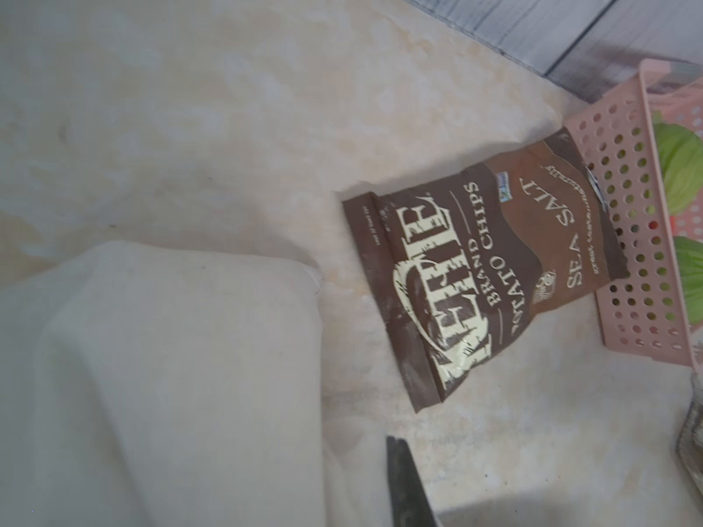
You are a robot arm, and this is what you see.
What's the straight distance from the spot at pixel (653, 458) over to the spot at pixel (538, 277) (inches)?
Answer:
Roughly 13.9 inches
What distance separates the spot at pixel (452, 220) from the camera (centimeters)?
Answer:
Roughly 22.4 centimeters
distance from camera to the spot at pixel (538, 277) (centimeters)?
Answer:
Roughly 23.8 centimeters
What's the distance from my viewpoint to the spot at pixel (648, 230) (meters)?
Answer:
Roughly 0.259 meters
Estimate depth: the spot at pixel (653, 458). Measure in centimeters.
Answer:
Roughly 34.6 centimeters
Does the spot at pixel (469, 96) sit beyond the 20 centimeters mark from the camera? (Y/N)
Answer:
Y
